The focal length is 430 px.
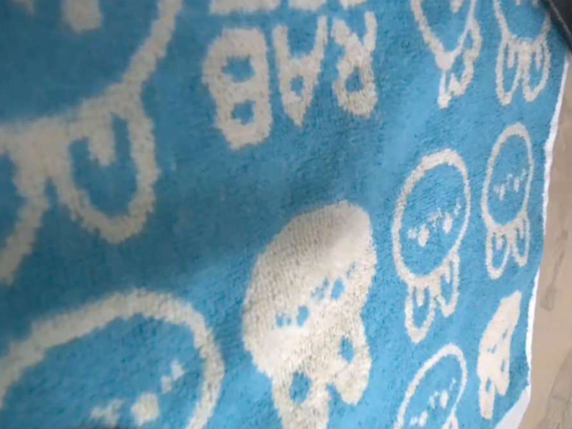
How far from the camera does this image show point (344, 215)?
125 millimetres

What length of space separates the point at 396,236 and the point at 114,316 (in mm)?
88

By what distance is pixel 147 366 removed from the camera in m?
0.098

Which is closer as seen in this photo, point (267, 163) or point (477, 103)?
point (267, 163)

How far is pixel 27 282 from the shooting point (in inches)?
3.28

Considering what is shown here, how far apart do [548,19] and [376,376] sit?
0.164 meters

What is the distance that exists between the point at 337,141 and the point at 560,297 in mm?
267

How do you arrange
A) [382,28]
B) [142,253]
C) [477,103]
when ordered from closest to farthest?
[142,253], [382,28], [477,103]

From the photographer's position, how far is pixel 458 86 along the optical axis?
148 millimetres

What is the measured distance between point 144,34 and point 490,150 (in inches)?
5.41

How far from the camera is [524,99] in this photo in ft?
0.592

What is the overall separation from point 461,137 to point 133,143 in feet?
0.382

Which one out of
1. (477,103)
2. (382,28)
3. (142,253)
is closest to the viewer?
(142,253)

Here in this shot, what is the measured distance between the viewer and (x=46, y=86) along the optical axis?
8.0 centimetres

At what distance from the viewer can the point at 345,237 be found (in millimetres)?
127

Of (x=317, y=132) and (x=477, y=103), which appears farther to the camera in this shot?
(x=477, y=103)

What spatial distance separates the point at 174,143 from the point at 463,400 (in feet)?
0.578

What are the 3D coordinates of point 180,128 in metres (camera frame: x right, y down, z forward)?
(-0.021, -0.016, 0.094)

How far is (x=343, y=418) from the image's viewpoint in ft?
0.475

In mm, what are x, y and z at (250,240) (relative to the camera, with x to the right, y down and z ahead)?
(-8, 6, 108)

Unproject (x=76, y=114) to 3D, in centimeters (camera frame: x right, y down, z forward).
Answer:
(-3.6, -1.6, 8.3)

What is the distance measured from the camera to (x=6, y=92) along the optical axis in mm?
77

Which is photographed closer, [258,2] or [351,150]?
[258,2]
